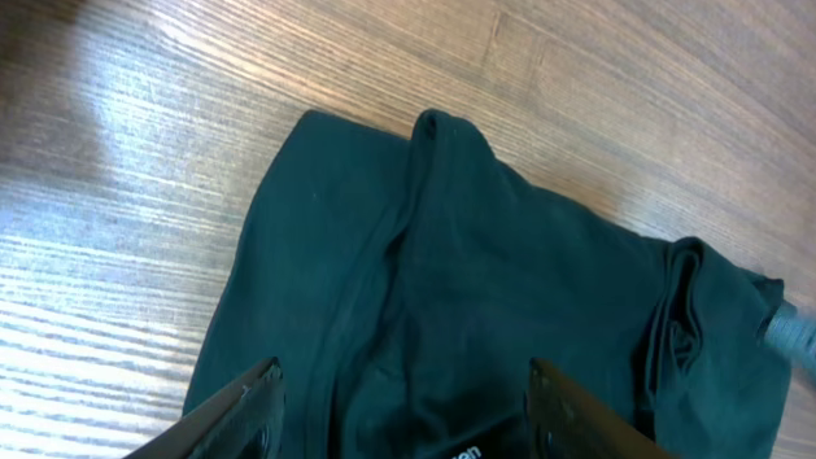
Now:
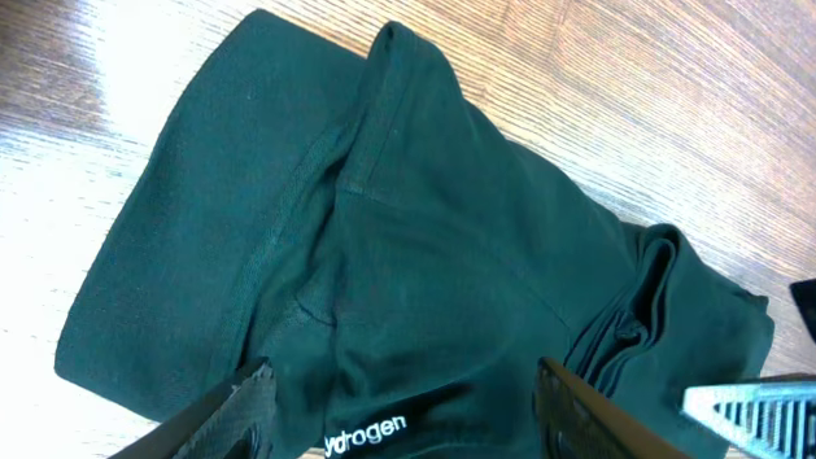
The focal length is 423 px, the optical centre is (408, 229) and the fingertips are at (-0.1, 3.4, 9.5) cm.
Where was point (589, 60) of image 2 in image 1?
[567, 97]
